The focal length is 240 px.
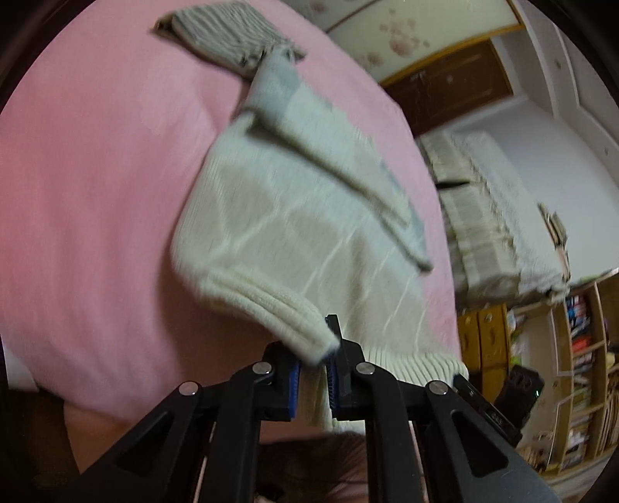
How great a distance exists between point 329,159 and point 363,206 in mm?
90

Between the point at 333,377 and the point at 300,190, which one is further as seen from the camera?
the point at 300,190

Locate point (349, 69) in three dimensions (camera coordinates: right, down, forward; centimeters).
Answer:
(18.7, -88.1, 80.6)

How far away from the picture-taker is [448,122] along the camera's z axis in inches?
92.79

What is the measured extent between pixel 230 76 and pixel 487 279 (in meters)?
1.383

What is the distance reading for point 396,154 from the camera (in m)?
0.664

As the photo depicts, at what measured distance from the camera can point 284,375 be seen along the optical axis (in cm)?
7.4

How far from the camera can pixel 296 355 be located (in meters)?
0.086

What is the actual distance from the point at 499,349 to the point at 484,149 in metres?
1.626

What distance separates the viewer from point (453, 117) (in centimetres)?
226.9

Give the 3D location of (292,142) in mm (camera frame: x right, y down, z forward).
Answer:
(-19, -142, 257)

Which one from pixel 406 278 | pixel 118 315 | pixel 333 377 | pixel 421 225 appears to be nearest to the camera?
pixel 333 377

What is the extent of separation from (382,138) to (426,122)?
8.925 feet

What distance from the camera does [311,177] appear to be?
26.9 cm

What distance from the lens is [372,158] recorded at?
0.424 m

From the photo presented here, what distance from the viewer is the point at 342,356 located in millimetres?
85

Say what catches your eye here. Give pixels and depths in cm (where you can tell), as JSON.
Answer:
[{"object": "cream sweater", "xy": [294, 232], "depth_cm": 21.1}, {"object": "pink bed", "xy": [97, 194]}]

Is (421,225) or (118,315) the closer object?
(118,315)
